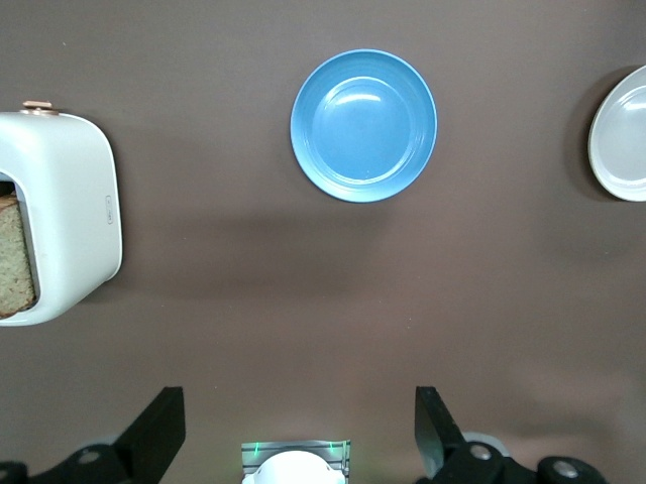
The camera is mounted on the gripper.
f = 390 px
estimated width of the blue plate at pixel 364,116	198 millimeters
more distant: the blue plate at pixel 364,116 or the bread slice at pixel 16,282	The blue plate
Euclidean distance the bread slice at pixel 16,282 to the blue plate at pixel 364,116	450 millimeters
